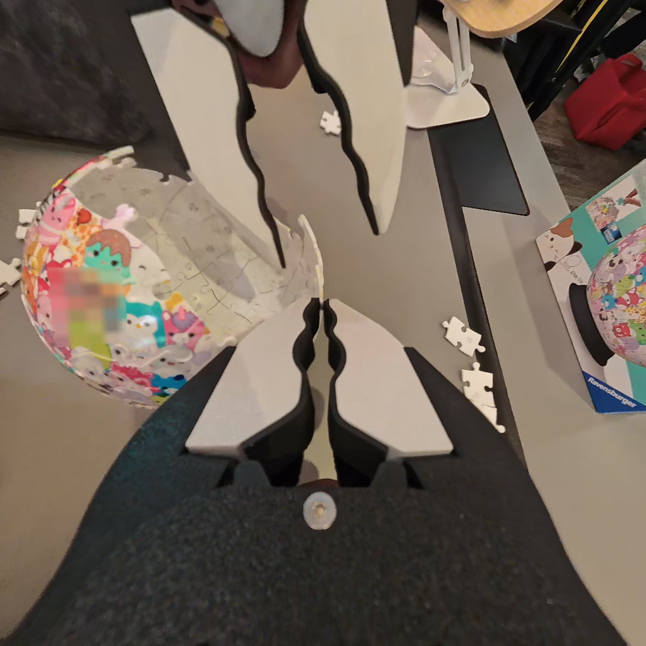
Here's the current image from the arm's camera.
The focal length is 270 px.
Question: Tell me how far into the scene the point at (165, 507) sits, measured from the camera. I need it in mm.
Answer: 53mm.

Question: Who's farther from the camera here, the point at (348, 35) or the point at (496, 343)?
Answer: The point at (496, 343).

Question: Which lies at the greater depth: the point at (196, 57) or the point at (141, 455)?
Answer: The point at (196, 57).

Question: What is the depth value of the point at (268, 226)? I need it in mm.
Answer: 118mm.

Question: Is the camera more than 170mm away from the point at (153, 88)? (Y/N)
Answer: N.

